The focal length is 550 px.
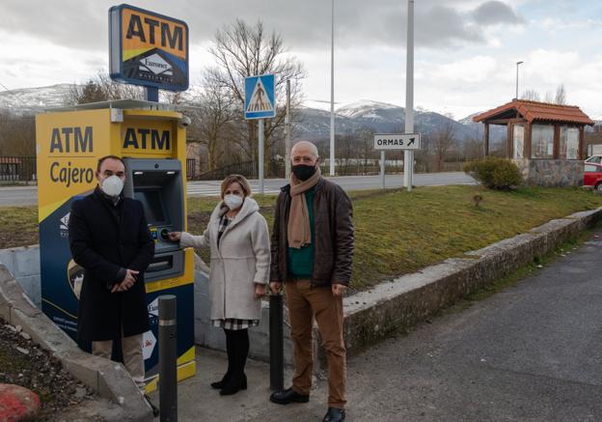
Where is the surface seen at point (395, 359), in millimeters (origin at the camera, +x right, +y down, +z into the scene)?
(873, 1380, 5098)

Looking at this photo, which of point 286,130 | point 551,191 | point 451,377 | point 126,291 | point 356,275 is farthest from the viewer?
point 286,130

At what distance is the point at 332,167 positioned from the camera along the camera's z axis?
40719 mm

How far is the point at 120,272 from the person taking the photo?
11.5 feet

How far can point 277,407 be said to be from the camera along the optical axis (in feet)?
13.5

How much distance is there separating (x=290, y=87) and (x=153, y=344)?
3152 centimetres

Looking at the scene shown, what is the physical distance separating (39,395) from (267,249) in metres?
1.78

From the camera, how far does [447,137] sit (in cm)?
5912

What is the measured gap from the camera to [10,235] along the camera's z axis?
225 inches

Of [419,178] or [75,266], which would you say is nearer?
[75,266]

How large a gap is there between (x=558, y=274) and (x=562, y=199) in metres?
9.54

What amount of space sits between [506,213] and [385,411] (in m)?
9.72

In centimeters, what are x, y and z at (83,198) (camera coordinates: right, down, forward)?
(-142, -8, 359)

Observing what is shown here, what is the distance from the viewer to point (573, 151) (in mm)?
21609

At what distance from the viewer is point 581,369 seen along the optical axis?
4836 mm

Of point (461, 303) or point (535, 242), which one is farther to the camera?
point (535, 242)

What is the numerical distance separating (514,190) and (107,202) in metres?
16.1

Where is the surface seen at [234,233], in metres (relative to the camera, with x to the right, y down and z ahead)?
(-0.50, 0.17, 4.18)

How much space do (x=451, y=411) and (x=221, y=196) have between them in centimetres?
239

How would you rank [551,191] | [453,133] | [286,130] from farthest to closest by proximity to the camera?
[453,133]
[286,130]
[551,191]

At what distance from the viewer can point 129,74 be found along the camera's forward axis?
177 inches

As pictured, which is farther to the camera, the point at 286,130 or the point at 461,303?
the point at 286,130

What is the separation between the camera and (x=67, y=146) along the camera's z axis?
13.8 ft
